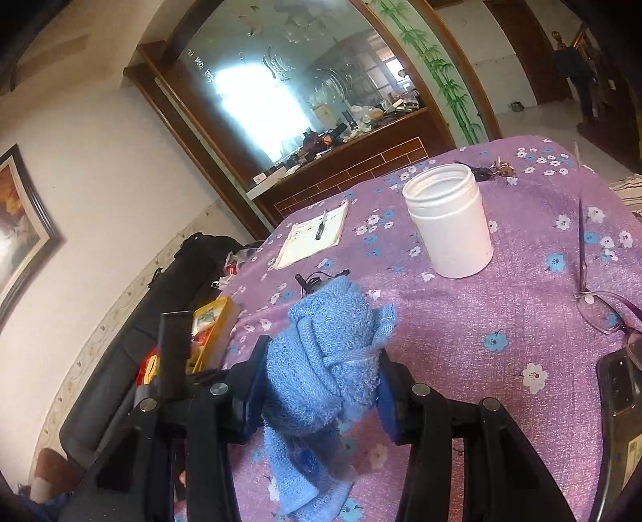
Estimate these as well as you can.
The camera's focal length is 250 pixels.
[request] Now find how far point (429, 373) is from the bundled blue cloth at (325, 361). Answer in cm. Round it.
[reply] 15 centimetres
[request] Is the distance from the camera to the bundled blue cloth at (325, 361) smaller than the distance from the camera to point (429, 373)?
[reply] yep
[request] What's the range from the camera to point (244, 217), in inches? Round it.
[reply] 71 inches
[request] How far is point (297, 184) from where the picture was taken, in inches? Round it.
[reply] 53 inches
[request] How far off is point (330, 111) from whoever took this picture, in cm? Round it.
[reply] 114 centimetres
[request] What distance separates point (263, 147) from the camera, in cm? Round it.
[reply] 151 centimetres
